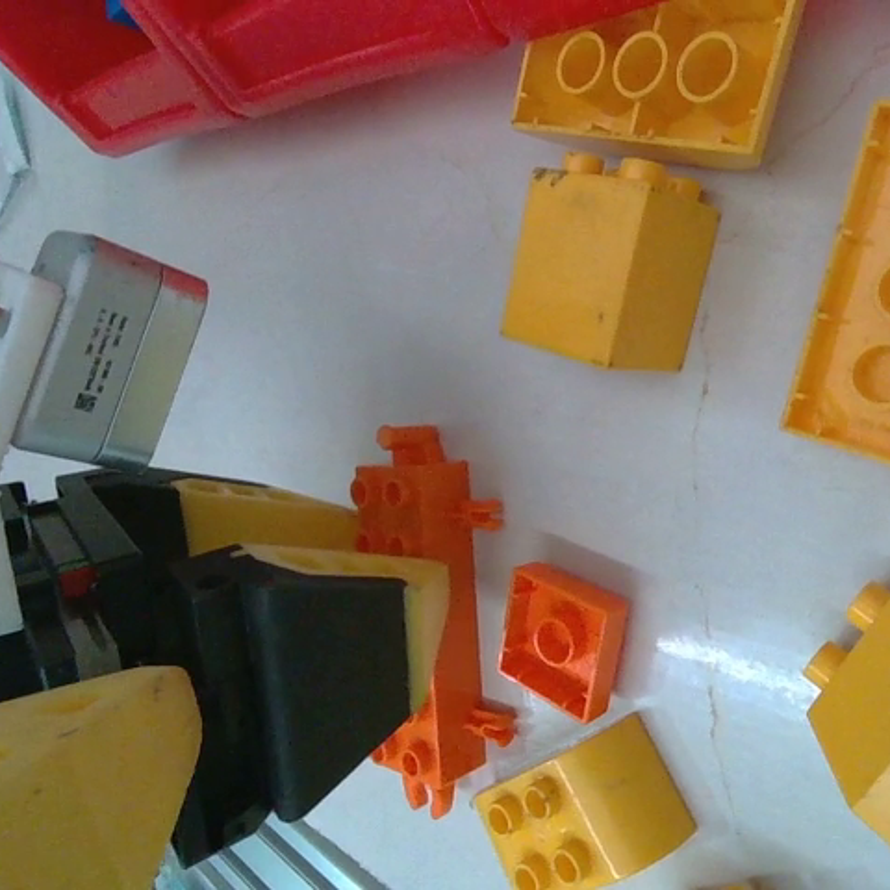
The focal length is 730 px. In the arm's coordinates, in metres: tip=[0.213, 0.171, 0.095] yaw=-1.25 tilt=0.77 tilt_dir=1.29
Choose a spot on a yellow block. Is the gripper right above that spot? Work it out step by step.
Yellow block: pixel (590, 816)
Spot straight below the gripper: (796, 582)
Error right in the image: about -0.042 m
Error up in the image: about -0.061 m
Image right, in the arm's axes = (cos(yaw), sin(yaw)) = (cos(-1.25), sin(-1.25)) = (0.315, -0.949)
Image up, in the arm's axes = (-sin(yaw), cos(yaw)) = (0.949, 0.315)
Move = error right * image right + error up * image up = -0.042 * (0.315, -0.949) + (-0.061) * (0.949, 0.315) = (-0.071, 0.021) m
Target = tip + move = (0.213, 0.171) + (-0.071, 0.021) = (0.142, 0.192) m
Length of the move = sqrt((-0.071)^2 + 0.021^2) = 0.074 m
Lined up (within 0.02 m)? 0.074 >= 0.02, so no
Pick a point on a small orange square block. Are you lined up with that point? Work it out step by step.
Small orange square block: pixel (564, 622)
Spot straight below the gripper: (796, 582)
Error right in the image: about -0.056 m
Error up in the image: about -0.017 m
Image right, in the arm's axes = (cos(yaw), sin(yaw)) = (cos(-1.25), sin(-1.25)) = (0.315, -0.949)
Image up, in the arm's axes = (-sin(yaw), cos(yaw)) = (0.949, 0.315)
Move = error right * image right + error up * image up = -0.056 * (0.315, -0.949) + (-0.017) * (0.949, 0.315) = (-0.034, 0.048) m
Target = tip + move = (0.213, 0.171) + (-0.034, 0.048) = (0.179, 0.219) m
Length of the move = sqrt((-0.034)^2 + 0.048^2) = 0.059 m
Lined up (within 0.02 m)? 0.059 >= 0.02, so no
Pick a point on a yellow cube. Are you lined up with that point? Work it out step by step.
Yellow cube: pixel (614, 249)
Spot straight below the gripper: (796, 582)
Error right in the image: about -0.027 m
Error up in the image: about 0.070 m
Image right, in the arm's axes = (cos(yaw), sin(yaw)) = (cos(-1.25), sin(-1.25)) = (0.315, -0.949)
Image up, in the arm's axes = (-sin(yaw), cos(yaw)) = (0.949, 0.315)
Move = error right * image right + error up * image up = -0.027 * (0.315, -0.949) + 0.070 * (0.949, 0.315) = (0.058, 0.048) m
Target = tip + move = (0.213, 0.171) + (0.058, 0.048) = (0.271, 0.219) m
Length of the move = sqrt(0.058^2 + 0.048^2) = 0.075 m
Lined up (within 0.02 m)? 0.075 >= 0.02, so no
